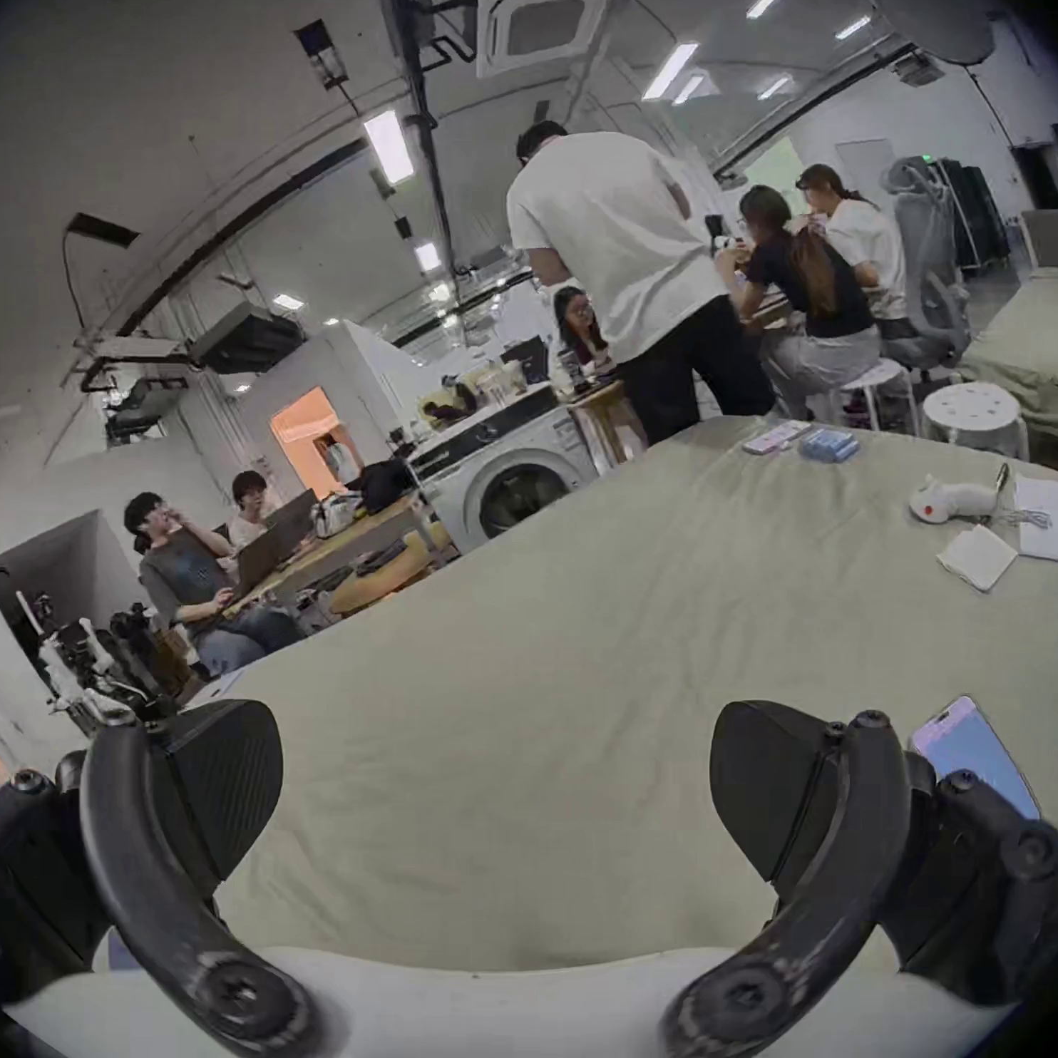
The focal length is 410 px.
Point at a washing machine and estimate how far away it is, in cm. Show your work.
Pixel: (492, 470)
Opposite edges: (432, 505), (575, 422)
Apparent span = sqrt((575 - 432)^2 + (505 - 422)^2) = 165 px
Real span ≈ 59.1 cm
Depth = focal length * real span / apparent span = 410 * 59.1 / 165 = 146.9 cm
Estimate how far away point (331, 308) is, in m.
6.75
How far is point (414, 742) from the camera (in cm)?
49.8
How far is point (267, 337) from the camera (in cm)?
482.6
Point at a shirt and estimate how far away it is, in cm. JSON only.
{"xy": [592, 197], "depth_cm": 87.6}
